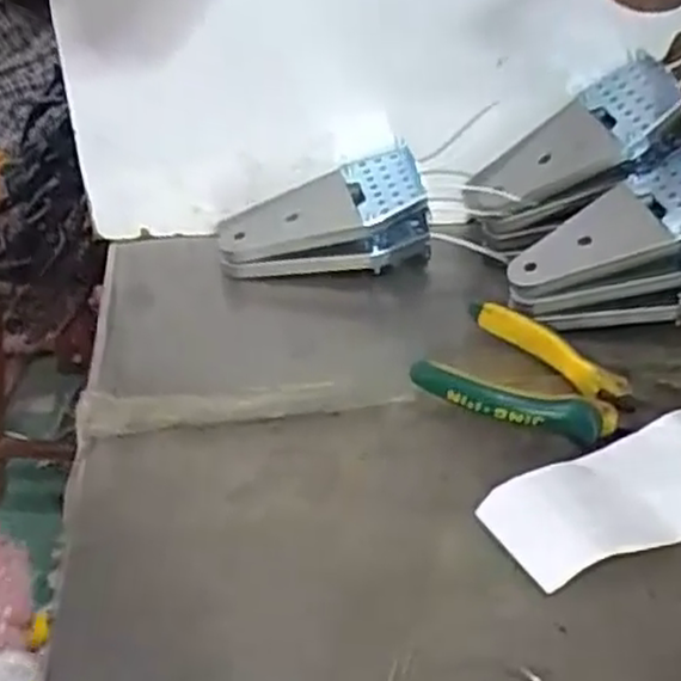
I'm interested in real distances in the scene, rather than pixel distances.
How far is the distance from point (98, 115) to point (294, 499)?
28.7 centimetres

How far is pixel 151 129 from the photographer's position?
563mm

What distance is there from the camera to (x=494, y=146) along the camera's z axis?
0.593m

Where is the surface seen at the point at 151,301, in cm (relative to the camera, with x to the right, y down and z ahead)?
(-12.7, -2.6, 59.0)

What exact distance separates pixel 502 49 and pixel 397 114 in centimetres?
8.2

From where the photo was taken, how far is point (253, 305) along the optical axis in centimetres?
58.2

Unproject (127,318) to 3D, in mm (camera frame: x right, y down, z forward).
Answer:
(-142, -15, 584)

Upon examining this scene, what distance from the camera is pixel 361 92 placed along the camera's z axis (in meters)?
0.546

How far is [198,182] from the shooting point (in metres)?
0.587

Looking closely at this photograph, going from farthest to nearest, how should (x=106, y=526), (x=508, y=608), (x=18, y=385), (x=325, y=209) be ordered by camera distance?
(x=18, y=385) > (x=325, y=209) > (x=106, y=526) > (x=508, y=608)

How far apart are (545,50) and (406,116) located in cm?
10.2

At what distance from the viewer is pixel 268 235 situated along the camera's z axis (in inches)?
22.39

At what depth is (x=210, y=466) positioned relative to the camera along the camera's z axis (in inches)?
17.65

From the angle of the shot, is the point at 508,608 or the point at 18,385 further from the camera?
the point at 18,385

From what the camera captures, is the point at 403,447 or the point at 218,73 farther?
the point at 218,73

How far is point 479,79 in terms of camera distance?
0.572 m

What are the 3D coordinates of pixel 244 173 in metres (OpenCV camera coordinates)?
(-0.064, -0.111, 0.581)

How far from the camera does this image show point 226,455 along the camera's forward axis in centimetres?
45.5

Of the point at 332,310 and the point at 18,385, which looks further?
the point at 18,385

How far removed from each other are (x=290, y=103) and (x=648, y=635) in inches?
14.50

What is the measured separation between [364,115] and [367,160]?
0.034 metres

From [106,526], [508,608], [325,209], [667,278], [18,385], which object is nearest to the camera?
[508,608]

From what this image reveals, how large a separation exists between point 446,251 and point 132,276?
0.704ft
